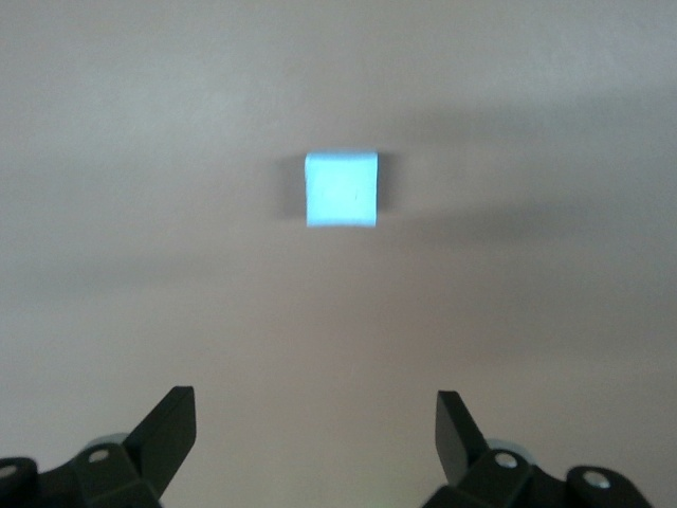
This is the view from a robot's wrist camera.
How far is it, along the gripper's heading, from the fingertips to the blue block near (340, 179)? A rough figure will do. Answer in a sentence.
In the gripper's forward direction, the gap from the tips to the blue block near (340, 179) measures 19 cm.

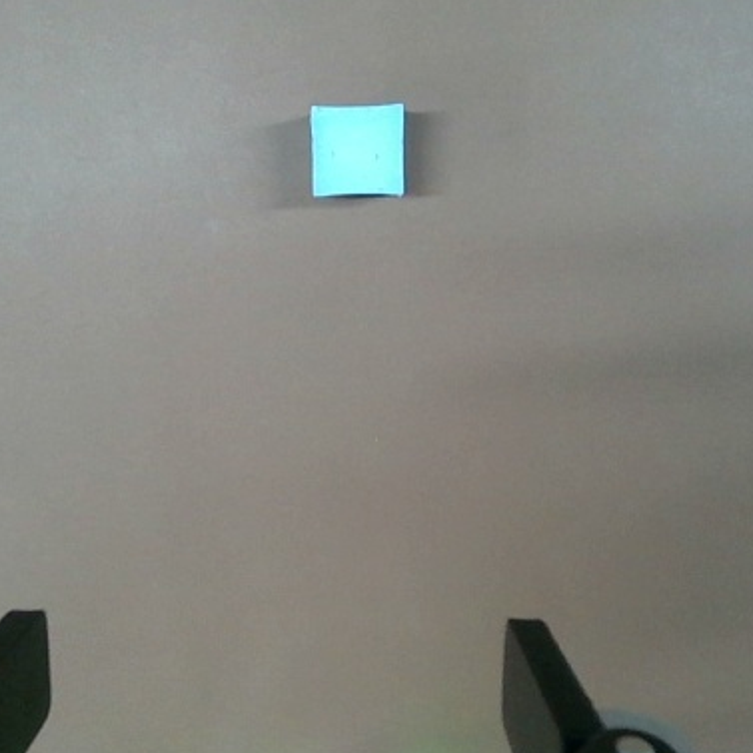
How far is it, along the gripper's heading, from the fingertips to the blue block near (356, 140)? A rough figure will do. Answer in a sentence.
In the gripper's forward direction, the gap from the tips to the blue block near (356, 140) measures 36 cm.

